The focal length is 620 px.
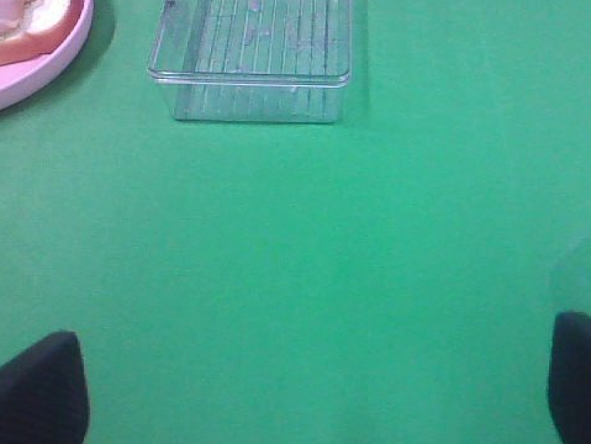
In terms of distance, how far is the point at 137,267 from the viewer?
1.215ft

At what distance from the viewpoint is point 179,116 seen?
43.0 centimetres

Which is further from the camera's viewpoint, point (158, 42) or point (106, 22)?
point (106, 22)

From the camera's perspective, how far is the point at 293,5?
1.616 ft

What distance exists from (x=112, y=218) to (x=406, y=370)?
0.656ft

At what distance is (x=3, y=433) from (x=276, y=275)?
0.904ft

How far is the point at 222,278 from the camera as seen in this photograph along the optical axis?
1.199 ft

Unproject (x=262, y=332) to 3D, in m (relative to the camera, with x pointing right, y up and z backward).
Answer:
(-0.019, -0.062, -0.347)

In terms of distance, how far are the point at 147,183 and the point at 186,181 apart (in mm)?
25

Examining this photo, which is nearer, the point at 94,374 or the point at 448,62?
the point at 94,374

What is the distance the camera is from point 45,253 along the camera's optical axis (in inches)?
14.81

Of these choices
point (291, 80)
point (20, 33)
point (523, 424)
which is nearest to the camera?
point (523, 424)

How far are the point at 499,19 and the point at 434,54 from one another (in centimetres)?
6.8

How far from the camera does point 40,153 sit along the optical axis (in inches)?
16.45

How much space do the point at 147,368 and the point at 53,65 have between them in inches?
9.11

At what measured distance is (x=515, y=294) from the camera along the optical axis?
357 mm

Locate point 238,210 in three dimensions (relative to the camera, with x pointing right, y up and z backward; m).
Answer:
(-0.036, 0.007, -0.391)

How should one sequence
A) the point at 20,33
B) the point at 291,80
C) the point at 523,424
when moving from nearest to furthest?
the point at 523,424 → the point at 291,80 → the point at 20,33

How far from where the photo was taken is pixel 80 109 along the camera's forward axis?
0.438 meters

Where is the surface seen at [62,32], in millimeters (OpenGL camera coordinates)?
(-171, 140, -458)

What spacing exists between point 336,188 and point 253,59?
5.12 inches

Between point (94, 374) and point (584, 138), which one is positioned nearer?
point (94, 374)

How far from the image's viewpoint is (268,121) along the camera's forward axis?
43.0 centimetres
